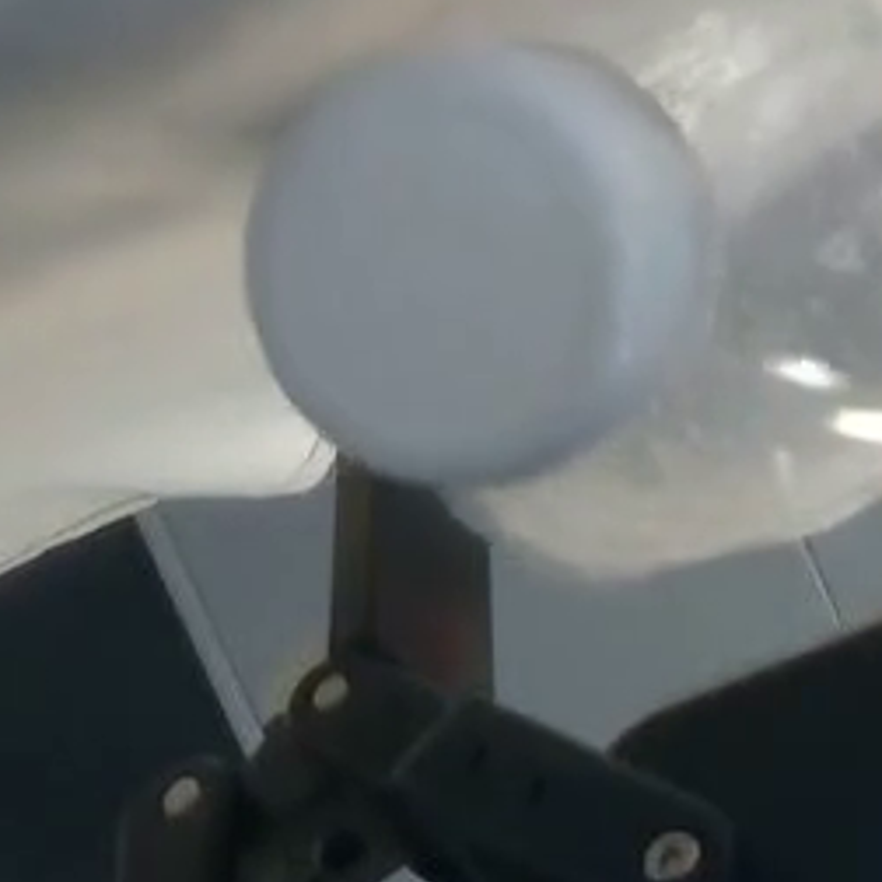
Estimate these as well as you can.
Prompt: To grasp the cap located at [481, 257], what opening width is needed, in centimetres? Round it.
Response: 3

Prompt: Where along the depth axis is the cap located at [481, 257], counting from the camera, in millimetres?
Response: 149

